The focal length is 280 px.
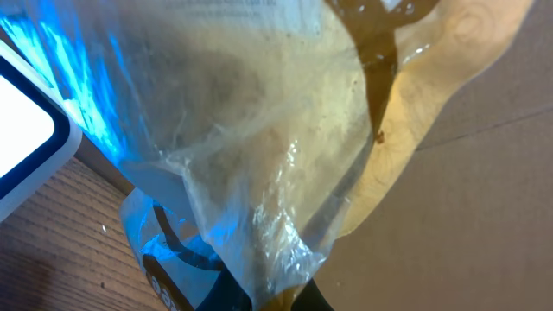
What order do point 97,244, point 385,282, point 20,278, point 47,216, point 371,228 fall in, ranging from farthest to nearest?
point 385,282 > point 371,228 > point 97,244 > point 47,216 > point 20,278

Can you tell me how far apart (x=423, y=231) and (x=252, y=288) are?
30.7 centimetres

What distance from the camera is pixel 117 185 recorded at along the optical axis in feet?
0.82

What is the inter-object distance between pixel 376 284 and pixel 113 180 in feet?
1.19

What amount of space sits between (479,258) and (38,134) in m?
0.45

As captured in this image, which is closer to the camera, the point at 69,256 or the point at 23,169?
the point at 23,169

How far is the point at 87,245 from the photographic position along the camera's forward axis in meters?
0.21

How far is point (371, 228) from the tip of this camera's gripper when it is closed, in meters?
0.24

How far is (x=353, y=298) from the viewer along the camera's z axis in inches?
16.81

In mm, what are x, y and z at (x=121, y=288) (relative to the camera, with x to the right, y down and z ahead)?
(-124, 109, 226)

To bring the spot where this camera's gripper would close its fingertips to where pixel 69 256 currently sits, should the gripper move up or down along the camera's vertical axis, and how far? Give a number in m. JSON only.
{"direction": "down", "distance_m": 0.039}

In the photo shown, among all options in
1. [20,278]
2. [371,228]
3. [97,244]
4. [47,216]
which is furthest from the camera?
[371,228]

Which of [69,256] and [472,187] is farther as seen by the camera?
[472,187]

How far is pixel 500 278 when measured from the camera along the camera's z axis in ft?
1.20

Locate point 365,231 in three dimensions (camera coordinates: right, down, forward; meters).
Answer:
(0.102, 0.087, 0.313)

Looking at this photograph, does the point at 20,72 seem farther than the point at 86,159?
No

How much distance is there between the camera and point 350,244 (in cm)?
33.0

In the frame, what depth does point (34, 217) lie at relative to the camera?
0.19m

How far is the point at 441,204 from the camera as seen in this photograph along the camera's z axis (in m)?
0.28

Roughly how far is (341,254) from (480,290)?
224 mm

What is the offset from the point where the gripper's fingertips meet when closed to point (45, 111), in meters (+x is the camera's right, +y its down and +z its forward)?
(-0.115, -0.057, 0.045)

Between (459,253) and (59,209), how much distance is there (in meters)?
0.41

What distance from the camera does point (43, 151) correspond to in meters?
0.14

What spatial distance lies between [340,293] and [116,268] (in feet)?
1.04

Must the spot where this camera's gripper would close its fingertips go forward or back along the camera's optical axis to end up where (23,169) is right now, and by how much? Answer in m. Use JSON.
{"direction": "forward", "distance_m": 0.034}

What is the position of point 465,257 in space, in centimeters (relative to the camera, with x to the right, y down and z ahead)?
(23.5, 12.6, 34.1)

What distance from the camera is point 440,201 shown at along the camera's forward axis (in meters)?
0.28
